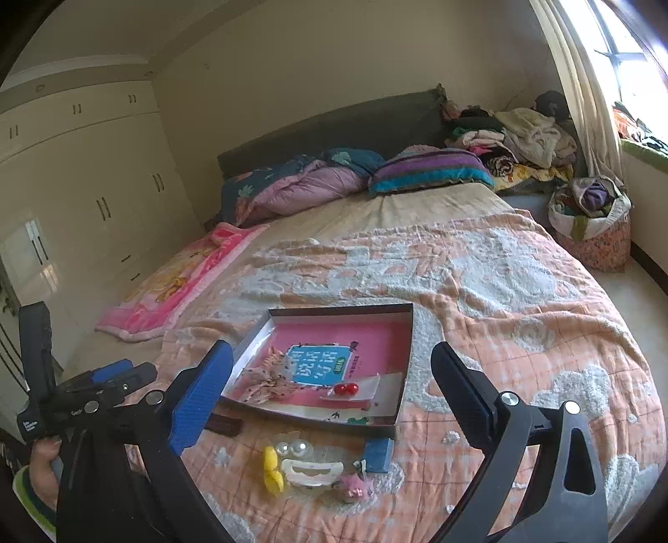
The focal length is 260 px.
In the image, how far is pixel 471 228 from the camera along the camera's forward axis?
2.159ft

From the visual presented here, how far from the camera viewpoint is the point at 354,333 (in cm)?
44.6

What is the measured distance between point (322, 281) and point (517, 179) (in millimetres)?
1411

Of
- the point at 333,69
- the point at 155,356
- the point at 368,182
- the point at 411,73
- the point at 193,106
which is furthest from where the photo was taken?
the point at 193,106

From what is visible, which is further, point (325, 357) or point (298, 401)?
point (325, 357)

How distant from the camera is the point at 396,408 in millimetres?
276

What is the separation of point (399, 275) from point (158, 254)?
2572mm

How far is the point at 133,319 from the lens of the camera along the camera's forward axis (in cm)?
79.1

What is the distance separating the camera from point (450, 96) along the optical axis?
1599 millimetres

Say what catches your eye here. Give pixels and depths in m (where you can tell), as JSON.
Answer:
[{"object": "blue block", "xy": [378, 452], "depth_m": 0.231}, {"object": "tray", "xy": [403, 359]}]

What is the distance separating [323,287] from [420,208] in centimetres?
56.0

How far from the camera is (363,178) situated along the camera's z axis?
1342 millimetres

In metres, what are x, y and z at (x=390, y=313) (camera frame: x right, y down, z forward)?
(0.102, 0.068, 0.436)

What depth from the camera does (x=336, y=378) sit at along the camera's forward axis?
363 millimetres

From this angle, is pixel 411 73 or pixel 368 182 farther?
pixel 411 73

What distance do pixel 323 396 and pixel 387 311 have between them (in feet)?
0.601

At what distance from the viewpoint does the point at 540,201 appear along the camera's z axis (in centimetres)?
114.9

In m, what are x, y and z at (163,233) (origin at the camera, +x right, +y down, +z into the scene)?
(-1.806, -0.438, 2.299)
